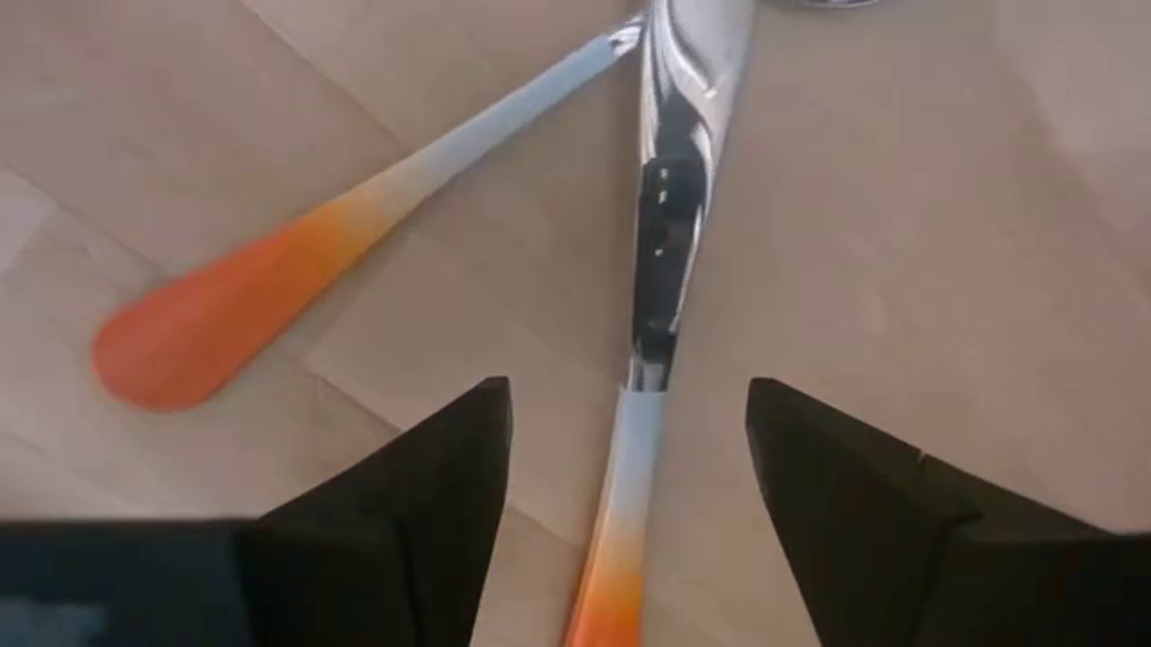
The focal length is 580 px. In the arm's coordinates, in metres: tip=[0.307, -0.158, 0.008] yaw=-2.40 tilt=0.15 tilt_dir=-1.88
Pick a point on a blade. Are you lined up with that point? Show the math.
Blade: at (696, 36)
Where the gripper would land: (615, 391)
Gap right in the image ≈ 0.013 m
Gap up in the image ≈ 0.068 m
Image right, in the arm's axes = (cos(yaw), sin(yaw)) = (cos(-2.40), sin(-2.40)) = (-0.737, -0.675)
Image up, in the arm's axes = (-sin(yaw), cos(yaw)) = (0.675, -0.737)
Move = gap right · image right + gap up · image up = 0.013 · (-0.737, -0.675) + 0.068 · (0.675, -0.737) = (0.036, -0.059) m
Target = tip + move = (0.307, -0.158) + (0.036, -0.059) = (0.343, -0.217) m
Distance to move = √(0.036² + (-0.059)²) = 0.069 m
Lined up (within 0.02 m)? 0.069 ≥ 0.02, so no
